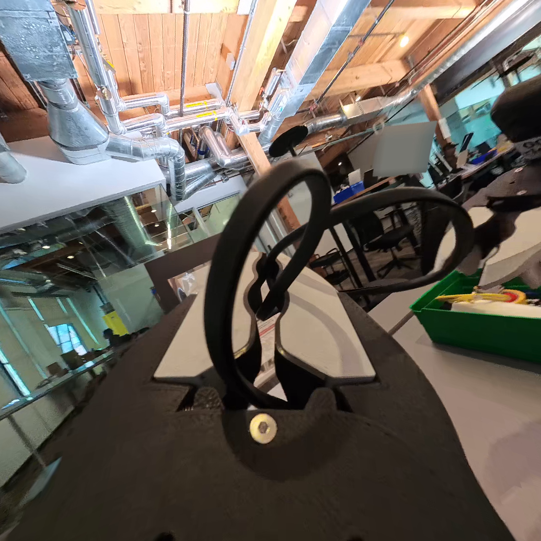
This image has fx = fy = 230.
> Estimate the camera's range to the point at x=21, y=174. Give it in feet.
7.0 feet
> Which would the camera see as farther away: the point at x=51, y=265 or the green bin seen at x=480, y=330?
the point at x=51, y=265
> How far back from the lens is the point at x=286, y=312? Give it in feet.
0.3 feet
